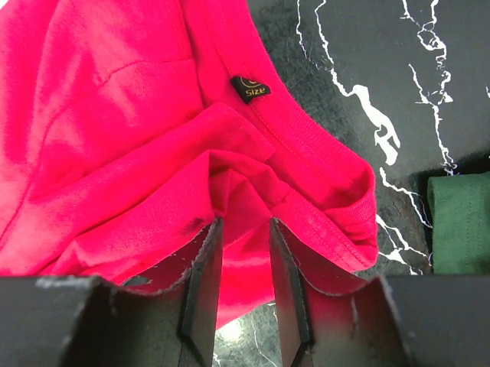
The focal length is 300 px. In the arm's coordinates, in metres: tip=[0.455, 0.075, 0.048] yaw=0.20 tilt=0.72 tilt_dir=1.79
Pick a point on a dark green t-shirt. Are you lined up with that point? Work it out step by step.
Dark green t-shirt: at (459, 222)
Spot straight below the gripper: (244, 221)
Gap right in the image ≈ 0.126 m
Gap up in the image ≈ -0.005 m
Image right, in the arm's axes = (cos(yaw), sin(yaw)) = (cos(0.20), sin(0.20)) = (0.980, 0.199)
Image up, in the arm's axes = (-sin(yaw), cos(yaw)) = (-0.199, 0.980)
Move = gap right × image right + gap up × image up = 0.126 × (0.980, 0.199) + (-0.005) × (-0.199, 0.980) = (0.124, 0.020) m
New position = tip + move = (0.455, 0.075) + (0.124, 0.020) = (0.579, 0.095) m
Length of the move = √(0.124² + 0.020²) = 0.126 m
Lined up (within 0.02 m)? 0.126 ≥ 0.02, so no
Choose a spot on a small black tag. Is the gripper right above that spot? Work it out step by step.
Small black tag: at (250, 89)
Spot straight below the gripper: (244, 221)
Gap right in the image ≈ 0.004 m
Gap up in the image ≈ 0.070 m
Image right, in the arm's axes = (cos(yaw), sin(yaw)) = (cos(0.20), sin(0.20)) = (0.980, 0.199)
Image up, in the arm's axes = (-sin(yaw), cos(yaw)) = (-0.199, 0.980)
Move = gap right × image right + gap up × image up = 0.004 × (0.980, 0.199) + 0.070 × (-0.199, 0.980) = (-0.010, 0.069) m
New position = tip + move = (0.455, 0.075) + (-0.010, 0.069) = (0.445, 0.144) m
Length of the move = √((-0.010)² + 0.069²) = 0.070 m
Lined up (within 0.02 m)? 0.070 ≥ 0.02, so no
